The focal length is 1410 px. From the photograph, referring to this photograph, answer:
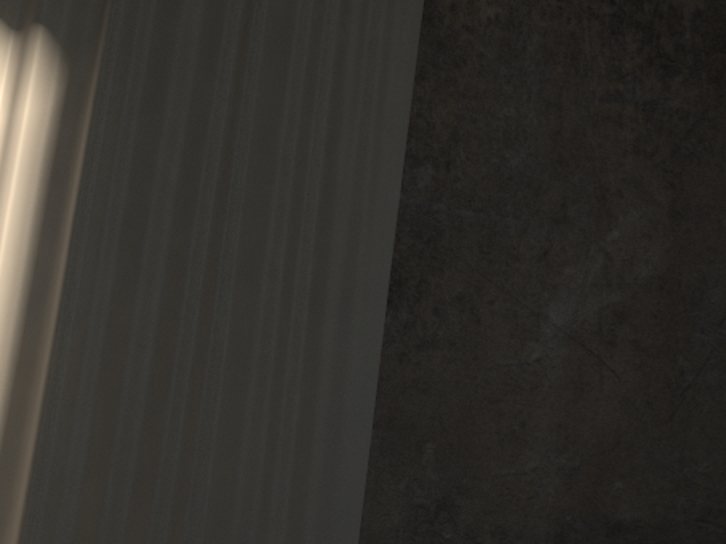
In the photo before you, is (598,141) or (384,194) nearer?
(384,194)

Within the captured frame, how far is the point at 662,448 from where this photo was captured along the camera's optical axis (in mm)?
7632

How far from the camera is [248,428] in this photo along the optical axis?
6978 millimetres

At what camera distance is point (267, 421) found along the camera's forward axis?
704 cm

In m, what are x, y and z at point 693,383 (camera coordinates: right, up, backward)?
(1.86, -0.62, -7.77)

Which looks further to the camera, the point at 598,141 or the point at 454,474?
the point at 598,141

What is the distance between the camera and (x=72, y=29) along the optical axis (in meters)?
7.38

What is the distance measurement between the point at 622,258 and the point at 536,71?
1175 mm

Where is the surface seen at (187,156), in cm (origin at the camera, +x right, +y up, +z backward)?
(-88, 58, -732)

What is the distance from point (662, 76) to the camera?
27.0ft

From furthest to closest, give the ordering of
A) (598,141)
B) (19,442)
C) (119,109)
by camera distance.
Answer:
(598,141), (119,109), (19,442)

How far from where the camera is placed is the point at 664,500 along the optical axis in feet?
24.8

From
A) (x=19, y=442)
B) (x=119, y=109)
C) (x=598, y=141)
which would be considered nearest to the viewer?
(x=19, y=442)

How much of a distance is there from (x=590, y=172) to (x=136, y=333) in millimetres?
2731

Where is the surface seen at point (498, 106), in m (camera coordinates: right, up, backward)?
(0.76, 0.92, -7.95)

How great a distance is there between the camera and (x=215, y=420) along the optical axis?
700 centimetres

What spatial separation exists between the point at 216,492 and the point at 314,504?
48cm

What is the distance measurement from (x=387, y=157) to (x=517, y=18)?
1251 mm

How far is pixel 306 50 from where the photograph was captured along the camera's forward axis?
300 inches

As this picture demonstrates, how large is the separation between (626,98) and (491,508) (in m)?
2.53

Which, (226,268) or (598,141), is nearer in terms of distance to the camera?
(226,268)

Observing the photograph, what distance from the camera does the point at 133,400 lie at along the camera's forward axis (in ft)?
22.7

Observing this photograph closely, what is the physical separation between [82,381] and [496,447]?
7.09ft
